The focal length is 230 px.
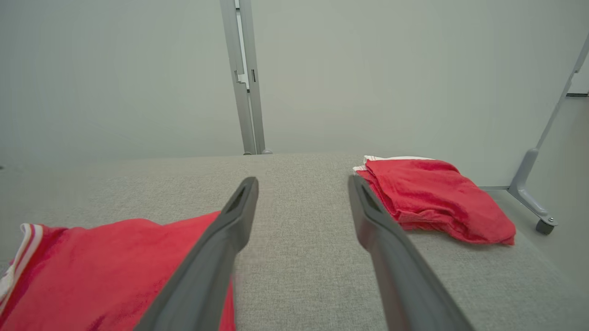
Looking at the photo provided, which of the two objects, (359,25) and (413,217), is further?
(359,25)

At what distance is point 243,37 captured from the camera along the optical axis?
624 mm

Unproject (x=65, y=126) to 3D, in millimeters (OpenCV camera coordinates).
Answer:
(-781, -132, 747)

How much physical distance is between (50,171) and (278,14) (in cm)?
64.3

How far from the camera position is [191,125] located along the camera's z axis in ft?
2.454

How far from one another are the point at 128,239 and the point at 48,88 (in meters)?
0.826

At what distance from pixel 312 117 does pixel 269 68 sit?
0.651ft

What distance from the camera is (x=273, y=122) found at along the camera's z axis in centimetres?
75.2

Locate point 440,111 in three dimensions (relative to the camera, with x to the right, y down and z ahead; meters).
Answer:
(0.472, -0.173, 0.717)

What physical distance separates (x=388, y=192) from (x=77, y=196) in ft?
1.571

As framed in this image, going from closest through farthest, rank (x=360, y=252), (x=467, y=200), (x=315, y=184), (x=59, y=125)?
(x=360, y=252)
(x=467, y=200)
(x=315, y=184)
(x=59, y=125)

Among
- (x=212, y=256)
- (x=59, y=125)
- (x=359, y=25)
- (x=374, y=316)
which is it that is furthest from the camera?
(x=59, y=125)

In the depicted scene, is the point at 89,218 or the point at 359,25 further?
the point at 359,25

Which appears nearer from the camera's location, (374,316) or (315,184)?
(374,316)

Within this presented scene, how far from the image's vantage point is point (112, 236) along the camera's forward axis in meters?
0.219

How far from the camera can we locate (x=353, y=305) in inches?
8.15

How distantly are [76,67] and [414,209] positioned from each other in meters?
0.945

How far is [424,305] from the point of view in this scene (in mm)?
54

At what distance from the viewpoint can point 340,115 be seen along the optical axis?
28.83 inches

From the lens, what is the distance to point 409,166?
34.6 centimetres

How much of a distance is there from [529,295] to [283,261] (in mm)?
249

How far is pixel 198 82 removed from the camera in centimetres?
68.0

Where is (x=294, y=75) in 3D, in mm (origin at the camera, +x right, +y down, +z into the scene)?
(3, -266, 674)
